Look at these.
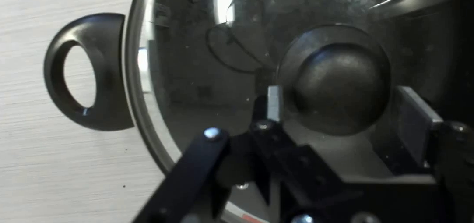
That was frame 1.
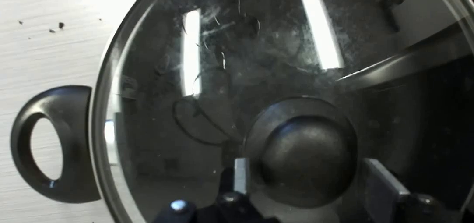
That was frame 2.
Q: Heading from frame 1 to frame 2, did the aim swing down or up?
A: Up.
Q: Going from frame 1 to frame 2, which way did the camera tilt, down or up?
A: Up.
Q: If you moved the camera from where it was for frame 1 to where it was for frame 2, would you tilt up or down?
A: Up.
